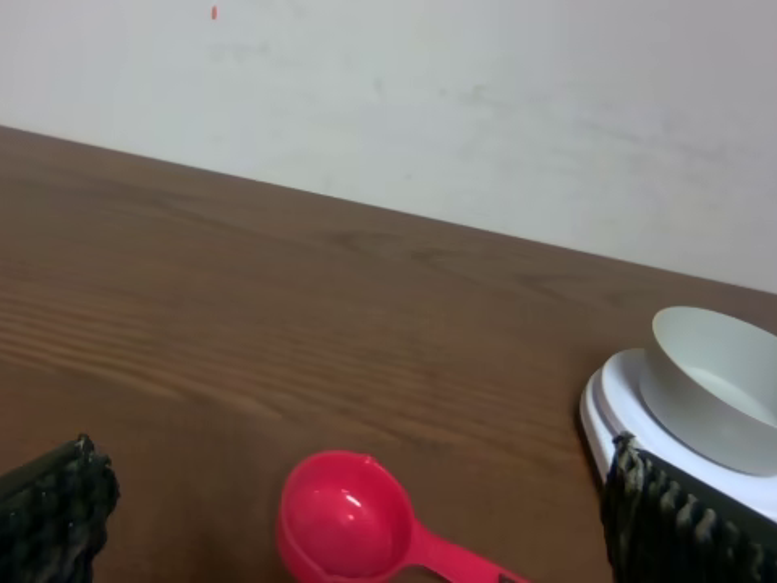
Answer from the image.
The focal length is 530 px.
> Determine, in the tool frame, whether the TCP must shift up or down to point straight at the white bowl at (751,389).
down
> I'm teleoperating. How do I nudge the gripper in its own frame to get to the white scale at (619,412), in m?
right by 0.161m, down by 0.142m and forward by 0.193m
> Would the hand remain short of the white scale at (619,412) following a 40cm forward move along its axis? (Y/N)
N
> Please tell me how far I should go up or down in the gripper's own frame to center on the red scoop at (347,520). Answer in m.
down by 0.147m
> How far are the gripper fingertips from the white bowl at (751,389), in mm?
378mm
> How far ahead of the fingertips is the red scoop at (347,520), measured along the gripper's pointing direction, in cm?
11.5cm
